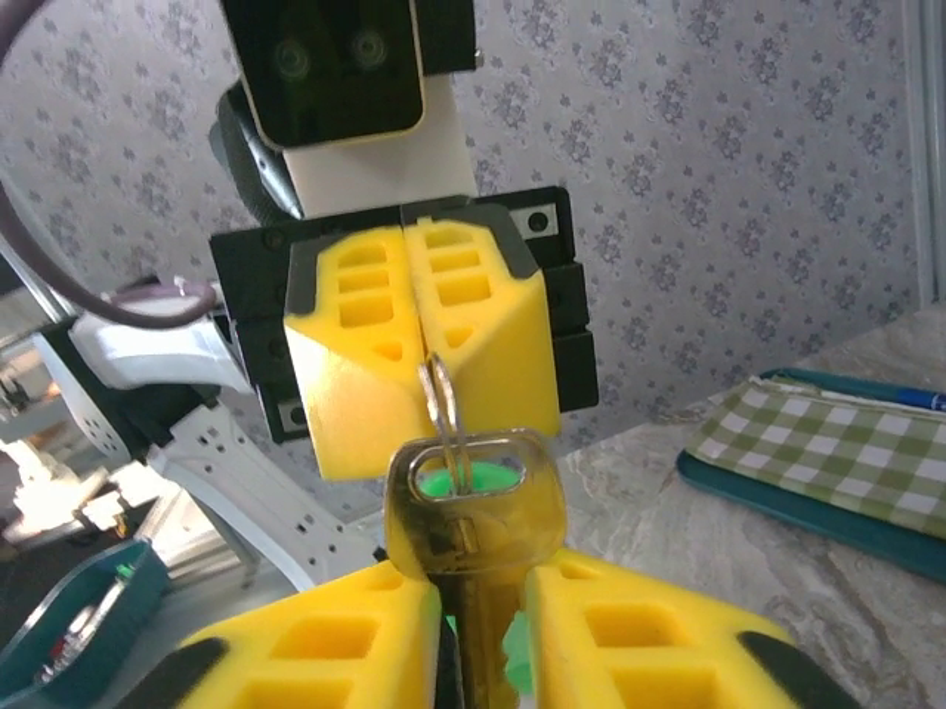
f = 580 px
Getting the TCP in line with the brass key at column 475, row 542 takes 0.1 centimeters to the left and 1.4 centimeters up.
The brass key at column 475, row 542 is at a depth of 8.0 centimeters.
